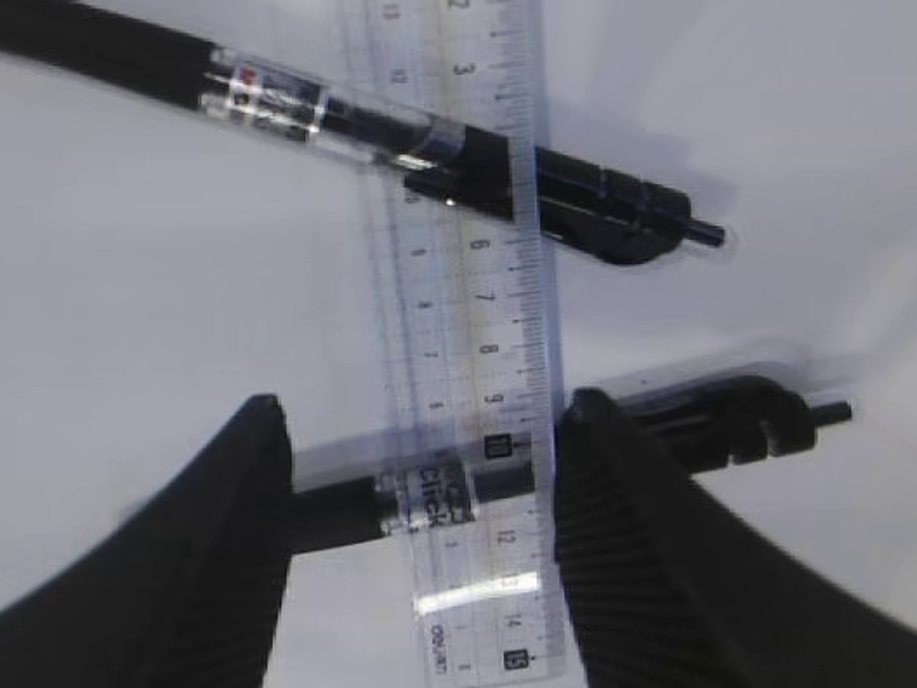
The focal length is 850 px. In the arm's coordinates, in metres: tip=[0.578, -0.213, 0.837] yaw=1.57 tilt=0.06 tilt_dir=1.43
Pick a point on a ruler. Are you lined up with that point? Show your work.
Ruler: pixel (461, 254)
Where the gripper would land: (401, 285)
Error right in the image ~ 0.010 m
Error up in the image ~ 0.006 m
Image right, in the arm's axes = (cos(yaw), sin(yaw)) = (cos(1.57), sin(1.57)) = (0.001, 1.000)
Image up, in the arm's axes = (-sin(yaw), cos(yaw)) = (-1.000, 0.001)
Move = error right * image right + error up * image up = 0.010 * (0.001, 1.000) + 0.006 * (-1.000, 0.001) = (-0.006, 0.010) m
Goal = tip + move = (0.578, -0.213) + (-0.006, 0.010) = (0.572, -0.203) m
Distance to move = sqrt((-0.006)**2 + 0.010**2) = 0.012 m
Lined up (within 0.02 m)? 0.012 < 0.02, so yes
